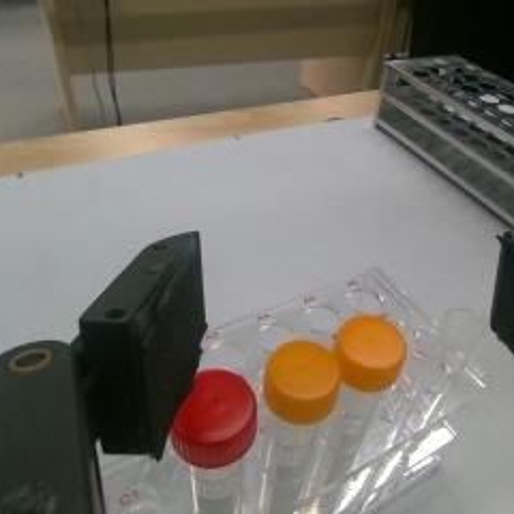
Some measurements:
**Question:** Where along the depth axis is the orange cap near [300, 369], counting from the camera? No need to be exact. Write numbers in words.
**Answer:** twelve centimetres

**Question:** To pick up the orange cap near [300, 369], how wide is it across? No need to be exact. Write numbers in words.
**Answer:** two centimetres

